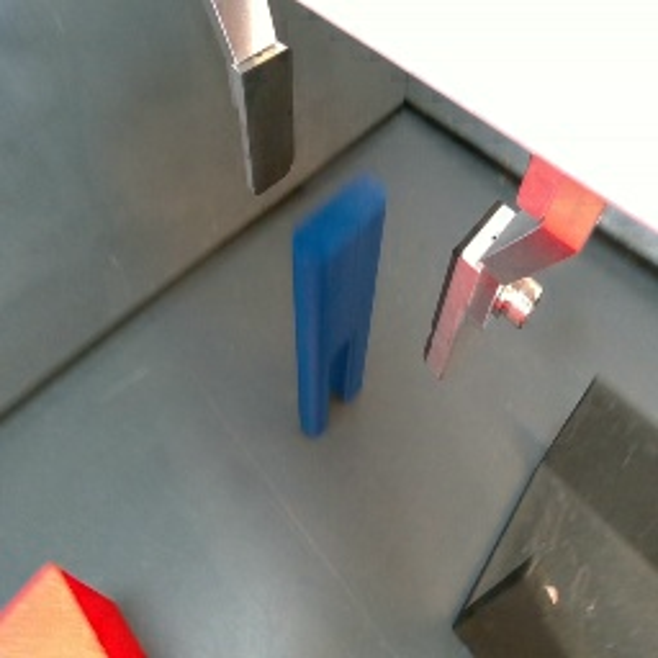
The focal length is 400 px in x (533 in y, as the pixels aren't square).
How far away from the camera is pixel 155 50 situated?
24.0 cm

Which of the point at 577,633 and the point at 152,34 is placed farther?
the point at 152,34

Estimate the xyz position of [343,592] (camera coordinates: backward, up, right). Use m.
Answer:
(-0.179, -0.088, 0.010)

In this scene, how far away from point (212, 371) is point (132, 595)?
9.1 cm

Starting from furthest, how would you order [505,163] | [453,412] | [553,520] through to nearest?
[505,163] → [453,412] → [553,520]

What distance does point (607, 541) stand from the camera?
18.3 centimetres

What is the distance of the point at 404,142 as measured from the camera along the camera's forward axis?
13.14 inches

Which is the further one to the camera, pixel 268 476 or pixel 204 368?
pixel 204 368

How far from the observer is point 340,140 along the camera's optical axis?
0.312m

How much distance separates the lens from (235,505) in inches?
7.74

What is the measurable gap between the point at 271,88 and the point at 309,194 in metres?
0.180

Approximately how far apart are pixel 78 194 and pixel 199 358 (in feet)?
0.313

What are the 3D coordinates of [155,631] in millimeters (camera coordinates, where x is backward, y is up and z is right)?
(-172, -97, -71)

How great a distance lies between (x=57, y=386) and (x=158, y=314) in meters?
0.062

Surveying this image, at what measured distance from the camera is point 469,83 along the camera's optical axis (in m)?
0.074

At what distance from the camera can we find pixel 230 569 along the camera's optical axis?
7.21 inches

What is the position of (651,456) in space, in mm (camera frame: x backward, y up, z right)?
(-176, -41, 146)

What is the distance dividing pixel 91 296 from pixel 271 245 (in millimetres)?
113

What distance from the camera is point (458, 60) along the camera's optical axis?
0.242ft

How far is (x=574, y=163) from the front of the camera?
66 mm

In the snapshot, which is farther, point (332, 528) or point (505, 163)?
point (505, 163)

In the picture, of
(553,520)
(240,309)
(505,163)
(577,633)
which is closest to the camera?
(577,633)
